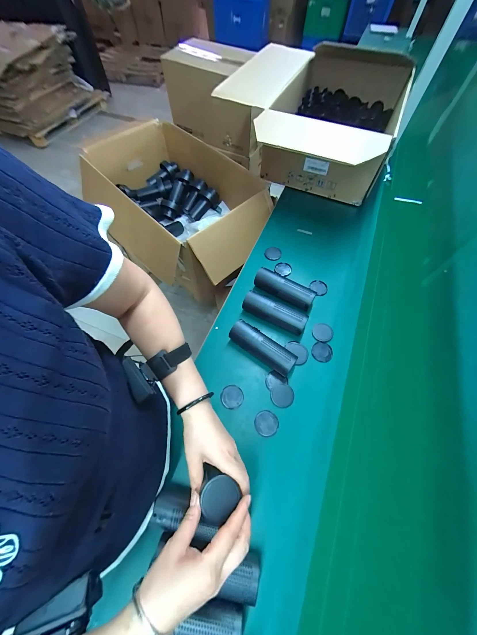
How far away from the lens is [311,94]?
1.043 m

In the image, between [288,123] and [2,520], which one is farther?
[288,123]

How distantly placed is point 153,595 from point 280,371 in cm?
37.3

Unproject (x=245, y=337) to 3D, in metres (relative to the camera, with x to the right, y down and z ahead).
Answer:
(0.016, 0.047, 0.530)

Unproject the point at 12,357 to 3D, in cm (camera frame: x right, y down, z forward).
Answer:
(-13.4, 2.4, 13.6)

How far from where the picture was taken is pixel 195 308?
4.771 ft

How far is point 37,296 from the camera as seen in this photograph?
0.154m

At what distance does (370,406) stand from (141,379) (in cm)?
56.4

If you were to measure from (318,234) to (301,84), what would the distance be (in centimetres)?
71.5

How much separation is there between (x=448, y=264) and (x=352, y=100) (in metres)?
0.991

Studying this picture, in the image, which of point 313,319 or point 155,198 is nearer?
point 313,319

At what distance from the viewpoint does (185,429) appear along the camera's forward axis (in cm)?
32.6

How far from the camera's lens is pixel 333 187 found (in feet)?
2.723

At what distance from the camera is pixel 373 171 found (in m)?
0.753

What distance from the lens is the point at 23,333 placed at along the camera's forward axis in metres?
0.143

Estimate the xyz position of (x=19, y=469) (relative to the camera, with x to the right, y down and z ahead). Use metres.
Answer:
(-0.128, 0.089, 0.134)

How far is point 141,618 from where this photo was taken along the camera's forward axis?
0.716 ft

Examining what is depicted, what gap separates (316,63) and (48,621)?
5.153 feet

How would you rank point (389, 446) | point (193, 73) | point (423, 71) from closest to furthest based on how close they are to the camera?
point (389, 446) → point (423, 71) → point (193, 73)

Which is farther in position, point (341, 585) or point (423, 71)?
point (423, 71)

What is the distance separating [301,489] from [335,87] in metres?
1.508

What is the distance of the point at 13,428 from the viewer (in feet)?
0.435

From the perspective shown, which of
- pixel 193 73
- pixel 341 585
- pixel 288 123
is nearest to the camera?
pixel 341 585
